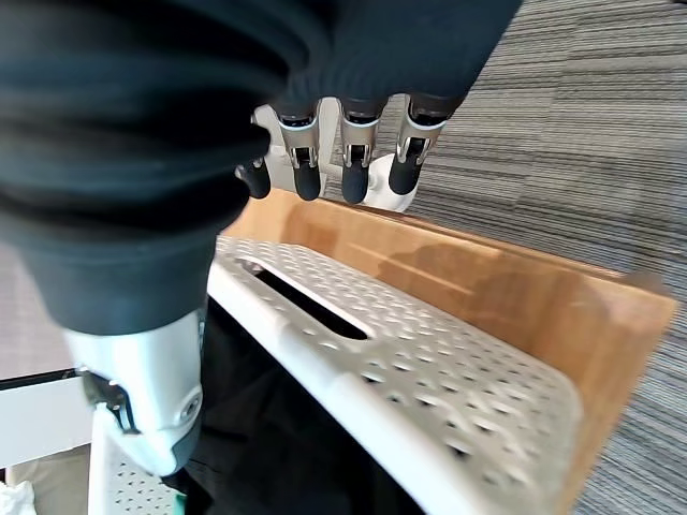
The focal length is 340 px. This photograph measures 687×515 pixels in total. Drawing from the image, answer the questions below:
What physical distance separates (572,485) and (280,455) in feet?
0.411

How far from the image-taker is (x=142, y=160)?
4.6 cm

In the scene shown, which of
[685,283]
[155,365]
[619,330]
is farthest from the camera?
[685,283]

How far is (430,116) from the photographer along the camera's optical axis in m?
0.125

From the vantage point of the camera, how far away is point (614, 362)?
0.446ft

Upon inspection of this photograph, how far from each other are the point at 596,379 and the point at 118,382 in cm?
16.9

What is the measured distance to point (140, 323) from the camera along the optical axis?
63 mm

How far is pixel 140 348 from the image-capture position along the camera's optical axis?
66 millimetres

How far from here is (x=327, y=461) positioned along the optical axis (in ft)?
0.502

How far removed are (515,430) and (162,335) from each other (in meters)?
0.088

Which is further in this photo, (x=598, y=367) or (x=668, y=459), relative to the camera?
(x=668, y=459)

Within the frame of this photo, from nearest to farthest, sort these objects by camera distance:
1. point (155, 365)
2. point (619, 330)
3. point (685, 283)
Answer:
point (155, 365) → point (619, 330) → point (685, 283)

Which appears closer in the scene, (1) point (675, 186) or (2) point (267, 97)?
(2) point (267, 97)

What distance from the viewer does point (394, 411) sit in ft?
0.240

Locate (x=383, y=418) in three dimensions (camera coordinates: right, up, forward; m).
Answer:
(0.012, -0.031, 0.072)

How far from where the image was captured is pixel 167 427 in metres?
0.077

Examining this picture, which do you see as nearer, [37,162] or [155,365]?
[37,162]

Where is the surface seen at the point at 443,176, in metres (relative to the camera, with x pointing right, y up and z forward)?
(0.212, 0.177, 0.619)

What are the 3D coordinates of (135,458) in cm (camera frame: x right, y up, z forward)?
(-4.6, -4.4, 8.2)

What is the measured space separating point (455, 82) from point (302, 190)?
10.2 centimetres

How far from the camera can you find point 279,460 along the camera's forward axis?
158 mm

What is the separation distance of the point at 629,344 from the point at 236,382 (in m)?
0.183

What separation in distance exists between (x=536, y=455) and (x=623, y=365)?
85mm
